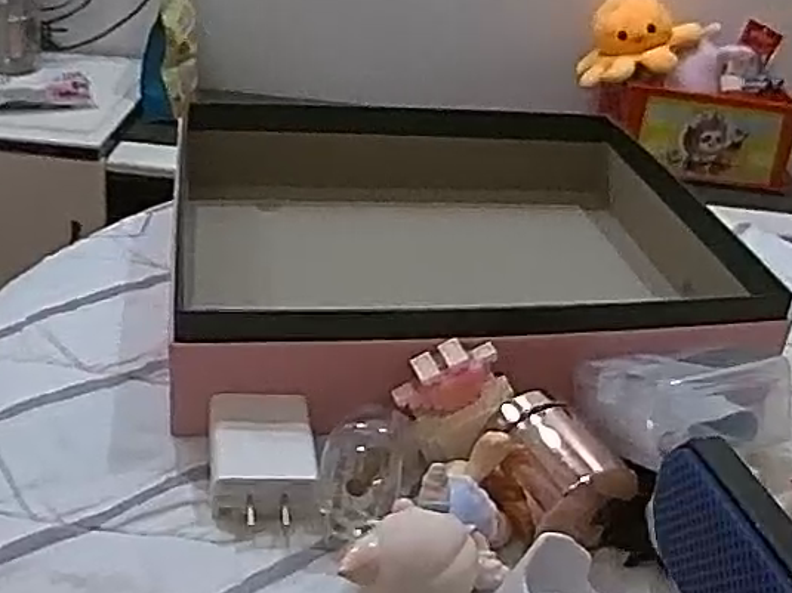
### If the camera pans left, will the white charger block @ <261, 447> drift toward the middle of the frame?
yes

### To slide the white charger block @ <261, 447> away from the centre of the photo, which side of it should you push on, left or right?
right

